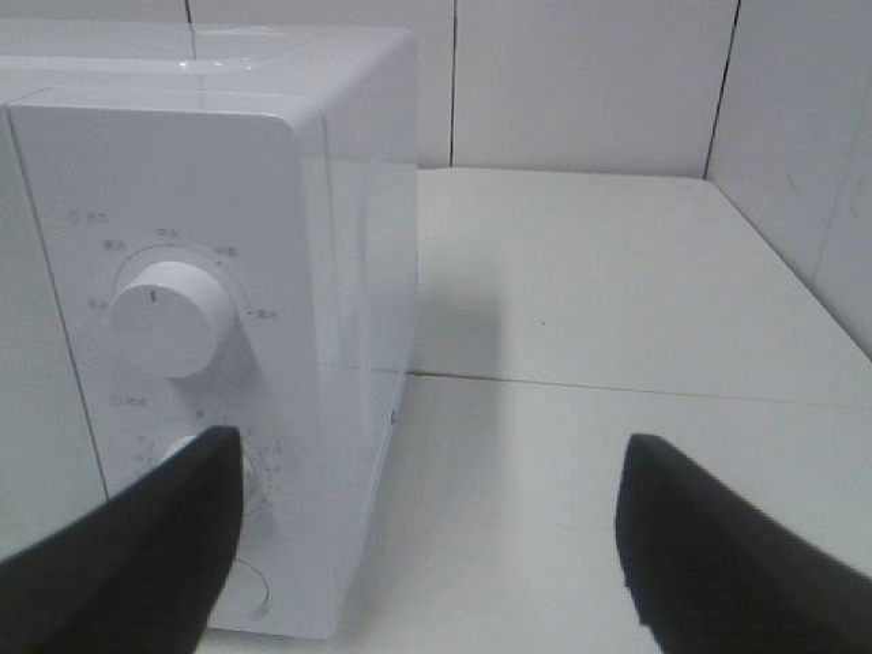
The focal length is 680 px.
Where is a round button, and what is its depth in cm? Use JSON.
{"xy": [170, 316], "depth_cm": 22.5}
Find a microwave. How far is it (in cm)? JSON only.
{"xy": [207, 183], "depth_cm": 21.8}
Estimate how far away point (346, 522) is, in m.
0.293
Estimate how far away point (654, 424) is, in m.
0.475
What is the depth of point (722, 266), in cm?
69.1
